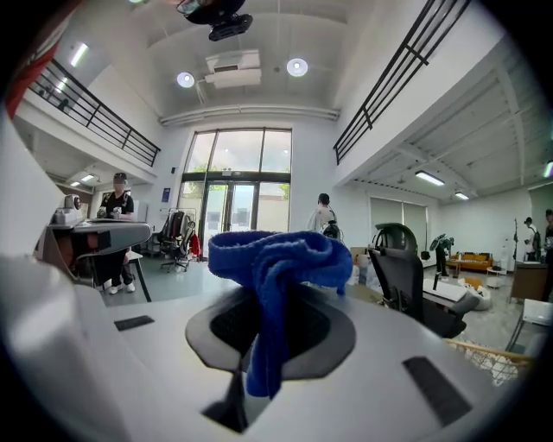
Query: what is distance of the surface at (310, 195) to the camera
Result: ~340cm
Query: How far away does the surface at (306, 140) sit from the point where this was shot?
Result: ~352cm
Query: Which is nearer in depth, the surface at (387, 176) or the surface at (393, 195)?
Result: The surface at (387, 176)
Query: How far off is the surface at (358, 214) from whoever took this picture?
Result: ~337cm
Query: camera to the surface at (187, 159) distance pls
Result: ~371cm
Query: Distance between the surface at (393, 195) and the surface at (306, 140) please
Result: ~334cm
Query: What's the depth to the surface at (197, 117)?
Result: ~335cm
